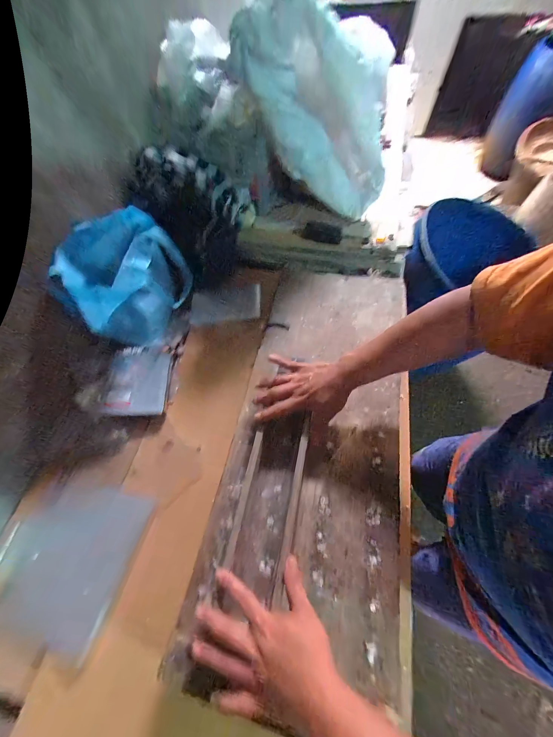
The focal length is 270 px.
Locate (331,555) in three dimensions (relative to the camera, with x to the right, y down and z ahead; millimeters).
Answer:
(82, 281, 398)

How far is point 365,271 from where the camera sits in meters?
0.782

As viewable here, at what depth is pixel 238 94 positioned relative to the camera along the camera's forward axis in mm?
546

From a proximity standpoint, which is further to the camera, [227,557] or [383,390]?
[383,390]

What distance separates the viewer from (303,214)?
81.4 centimetres

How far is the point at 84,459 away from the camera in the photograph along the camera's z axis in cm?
55.7

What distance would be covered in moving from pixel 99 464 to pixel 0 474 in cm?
15.7

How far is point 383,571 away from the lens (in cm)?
39.0

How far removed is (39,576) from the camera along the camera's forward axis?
18.07 inches

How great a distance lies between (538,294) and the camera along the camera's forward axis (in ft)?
0.857

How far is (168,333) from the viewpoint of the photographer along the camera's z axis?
0.666 meters

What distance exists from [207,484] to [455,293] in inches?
20.05

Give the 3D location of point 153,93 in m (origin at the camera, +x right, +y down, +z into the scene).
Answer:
(-0.300, -0.669, 0.647)

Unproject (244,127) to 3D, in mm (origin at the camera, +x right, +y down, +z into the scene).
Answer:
(-75, -560, 618)

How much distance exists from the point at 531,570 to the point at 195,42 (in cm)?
103.0

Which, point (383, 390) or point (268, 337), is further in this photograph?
point (268, 337)

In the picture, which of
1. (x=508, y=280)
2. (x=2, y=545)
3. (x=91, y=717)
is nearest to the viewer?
(x=508, y=280)

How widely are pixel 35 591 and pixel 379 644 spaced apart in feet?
1.793

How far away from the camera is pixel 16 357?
0.524 metres

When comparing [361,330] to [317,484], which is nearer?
[317,484]

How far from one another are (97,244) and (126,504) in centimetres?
55.0

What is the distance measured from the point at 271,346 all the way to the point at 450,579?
1.989 ft

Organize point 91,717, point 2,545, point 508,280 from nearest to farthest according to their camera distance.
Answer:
point 508,280 < point 91,717 < point 2,545
